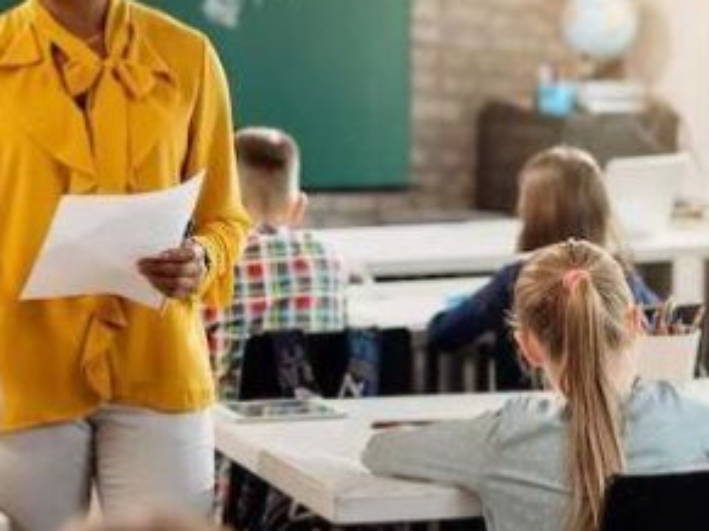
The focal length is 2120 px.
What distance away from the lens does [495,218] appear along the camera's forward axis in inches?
283

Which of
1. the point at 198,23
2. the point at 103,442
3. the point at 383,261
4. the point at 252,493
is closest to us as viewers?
the point at 103,442

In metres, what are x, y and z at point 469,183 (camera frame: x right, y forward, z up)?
(0.41, 7.63, 0.29)

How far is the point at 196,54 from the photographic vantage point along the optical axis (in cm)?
283

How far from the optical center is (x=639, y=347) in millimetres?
3439

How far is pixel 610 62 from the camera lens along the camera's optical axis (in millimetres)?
7505

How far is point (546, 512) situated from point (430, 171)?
4784 millimetres

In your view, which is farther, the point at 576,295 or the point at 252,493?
the point at 252,493

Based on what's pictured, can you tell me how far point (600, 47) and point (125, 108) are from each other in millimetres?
4692

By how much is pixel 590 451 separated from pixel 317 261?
1.56 metres

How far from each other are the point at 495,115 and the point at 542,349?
455cm

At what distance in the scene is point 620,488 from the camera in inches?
104

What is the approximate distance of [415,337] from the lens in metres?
5.00

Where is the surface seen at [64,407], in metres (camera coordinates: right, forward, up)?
(-0.37, 2.66, -0.18)

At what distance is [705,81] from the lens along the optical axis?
278 inches

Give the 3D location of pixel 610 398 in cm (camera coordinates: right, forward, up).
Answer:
(34, 283, -17)

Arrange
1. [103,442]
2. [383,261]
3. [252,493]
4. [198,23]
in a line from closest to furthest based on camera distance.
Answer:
[103,442]
[252,493]
[383,261]
[198,23]

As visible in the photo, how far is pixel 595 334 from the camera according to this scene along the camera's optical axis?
9.38ft

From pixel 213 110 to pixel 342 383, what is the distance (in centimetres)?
112

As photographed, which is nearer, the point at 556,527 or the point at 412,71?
the point at 556,527

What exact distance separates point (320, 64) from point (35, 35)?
437 centimetres

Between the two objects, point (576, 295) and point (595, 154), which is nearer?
point (576, 295)

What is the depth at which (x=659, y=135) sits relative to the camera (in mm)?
7181
